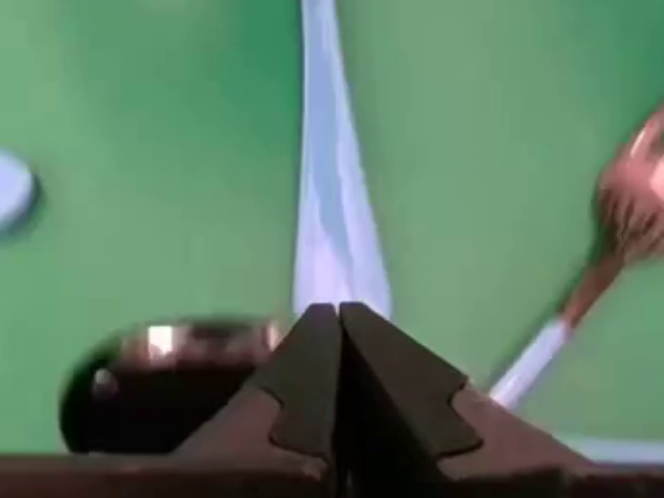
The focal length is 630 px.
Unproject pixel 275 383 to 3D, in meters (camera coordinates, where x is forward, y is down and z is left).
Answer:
(0.073, 0.016, 0.007)

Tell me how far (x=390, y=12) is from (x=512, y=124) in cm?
4.7

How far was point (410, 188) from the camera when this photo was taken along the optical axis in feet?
0.511

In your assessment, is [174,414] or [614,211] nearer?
[174,414]

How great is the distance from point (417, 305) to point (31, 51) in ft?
0.414

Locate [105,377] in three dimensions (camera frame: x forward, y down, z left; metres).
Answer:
(0.136, 0.028, 0.051)

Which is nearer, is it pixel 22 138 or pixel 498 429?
pixel 498 429

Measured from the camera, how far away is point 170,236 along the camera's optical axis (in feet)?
0.490

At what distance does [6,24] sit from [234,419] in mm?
157

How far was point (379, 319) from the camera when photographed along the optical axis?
3.84 inches

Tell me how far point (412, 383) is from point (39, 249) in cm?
10.9

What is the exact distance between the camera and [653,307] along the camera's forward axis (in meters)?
0.148

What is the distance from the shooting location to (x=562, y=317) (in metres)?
0.146

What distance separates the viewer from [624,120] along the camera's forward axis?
0.535ft

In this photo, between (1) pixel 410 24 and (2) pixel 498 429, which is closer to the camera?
(2) pixel 498 429

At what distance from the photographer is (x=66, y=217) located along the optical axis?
150 mm

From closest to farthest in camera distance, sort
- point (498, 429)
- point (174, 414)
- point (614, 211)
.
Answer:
point (498, 429)
point (174, 414)
point (614, 211)

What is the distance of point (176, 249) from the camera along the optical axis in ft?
0.487

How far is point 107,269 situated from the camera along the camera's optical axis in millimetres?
146

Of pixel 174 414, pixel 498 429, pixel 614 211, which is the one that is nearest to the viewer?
pixel 498 429

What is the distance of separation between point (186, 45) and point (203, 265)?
6.5 cm

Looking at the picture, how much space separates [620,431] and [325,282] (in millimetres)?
70

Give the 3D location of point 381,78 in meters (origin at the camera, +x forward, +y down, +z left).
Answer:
(0.166, -0.046, -0.013)
